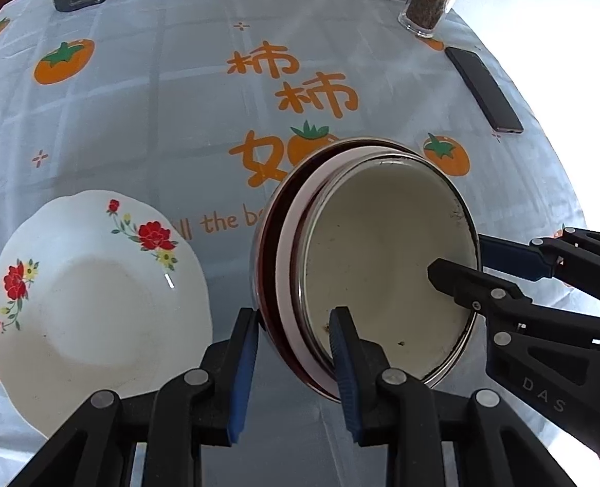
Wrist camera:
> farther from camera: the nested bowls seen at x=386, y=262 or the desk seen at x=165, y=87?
the desk
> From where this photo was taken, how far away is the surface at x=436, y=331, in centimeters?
15.6 cm
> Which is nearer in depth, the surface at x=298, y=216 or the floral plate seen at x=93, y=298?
the surface at x=298, y=216
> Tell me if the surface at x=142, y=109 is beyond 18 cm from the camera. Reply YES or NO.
YES
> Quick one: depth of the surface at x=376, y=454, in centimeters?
20.4 cm
